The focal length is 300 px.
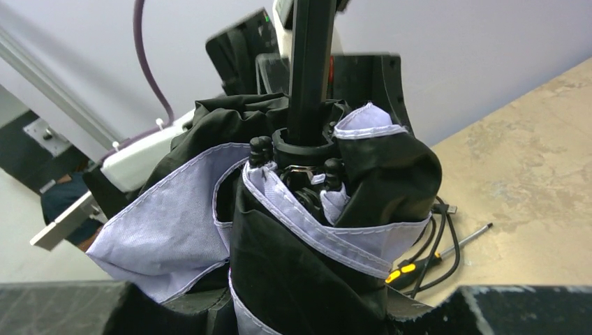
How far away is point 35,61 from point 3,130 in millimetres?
499

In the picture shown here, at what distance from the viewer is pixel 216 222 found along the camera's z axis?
88 mm

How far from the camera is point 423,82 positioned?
0.669 metres

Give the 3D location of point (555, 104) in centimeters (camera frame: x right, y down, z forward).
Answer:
(49.9, -13.2, 58.8)

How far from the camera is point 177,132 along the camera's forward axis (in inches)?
14.77

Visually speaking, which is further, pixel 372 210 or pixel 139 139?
pixel 139 139

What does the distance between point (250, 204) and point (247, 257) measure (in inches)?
0.51

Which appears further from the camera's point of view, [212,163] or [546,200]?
[546,200]

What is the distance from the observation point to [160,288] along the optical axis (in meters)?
0.089

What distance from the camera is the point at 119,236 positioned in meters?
0.088

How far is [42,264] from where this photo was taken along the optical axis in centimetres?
207.5

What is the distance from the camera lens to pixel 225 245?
0.090 meters

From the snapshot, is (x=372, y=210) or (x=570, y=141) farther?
(x=570, y=141)

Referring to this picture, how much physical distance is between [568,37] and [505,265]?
0.522 meters

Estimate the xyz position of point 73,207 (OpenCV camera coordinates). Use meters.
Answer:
(-0.844, 0.133, 1.110)

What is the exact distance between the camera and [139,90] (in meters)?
0.681

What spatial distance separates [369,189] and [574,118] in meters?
0.672

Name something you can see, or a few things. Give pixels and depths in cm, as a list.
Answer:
- cloth (293, 306): 7.0 cm
- folded canopy (307, 230): 7.0 cm
- shaft (311, 63): 8.1 cm
